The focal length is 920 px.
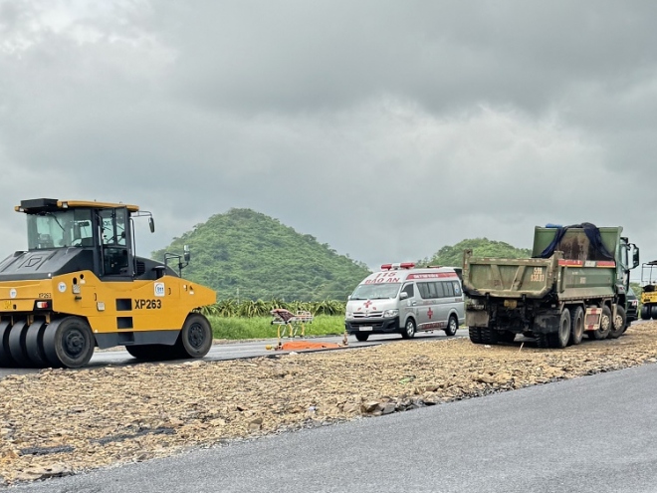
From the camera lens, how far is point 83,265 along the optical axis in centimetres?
2046

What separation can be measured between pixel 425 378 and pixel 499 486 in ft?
28.9

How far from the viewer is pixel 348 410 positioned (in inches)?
495

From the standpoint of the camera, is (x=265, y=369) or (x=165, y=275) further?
(x=165, y=275)

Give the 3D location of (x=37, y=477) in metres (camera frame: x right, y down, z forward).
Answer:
(-2.77, 2.20, 8.91)

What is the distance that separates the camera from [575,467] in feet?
26.8

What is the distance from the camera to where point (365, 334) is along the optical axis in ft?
100

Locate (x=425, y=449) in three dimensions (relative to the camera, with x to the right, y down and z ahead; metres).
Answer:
(0.98, 2.05, 9.29)

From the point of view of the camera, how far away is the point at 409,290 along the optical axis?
30.6 metres

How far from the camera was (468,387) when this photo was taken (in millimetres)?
14653

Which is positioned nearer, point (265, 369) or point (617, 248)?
point (265, 369)

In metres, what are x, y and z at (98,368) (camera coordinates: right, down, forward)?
(-4.86, 2.57, 19.72)

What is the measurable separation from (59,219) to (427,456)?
14182mm

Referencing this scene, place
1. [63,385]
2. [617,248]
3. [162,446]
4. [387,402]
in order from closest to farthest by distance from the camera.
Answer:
1. [162,446]
2. [387,402]
3. [63,385]
4. [617,248]

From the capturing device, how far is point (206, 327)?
23.0 m

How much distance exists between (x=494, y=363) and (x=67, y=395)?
892 centimetres

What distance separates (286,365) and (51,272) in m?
5.34

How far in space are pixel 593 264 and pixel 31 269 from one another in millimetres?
15213

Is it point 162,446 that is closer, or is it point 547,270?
point 162,446

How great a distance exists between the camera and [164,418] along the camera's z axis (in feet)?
41.0

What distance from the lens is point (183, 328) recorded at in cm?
2232

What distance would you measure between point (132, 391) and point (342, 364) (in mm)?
5756

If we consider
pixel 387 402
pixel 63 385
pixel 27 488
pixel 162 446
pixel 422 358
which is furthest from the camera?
pixel 422 358
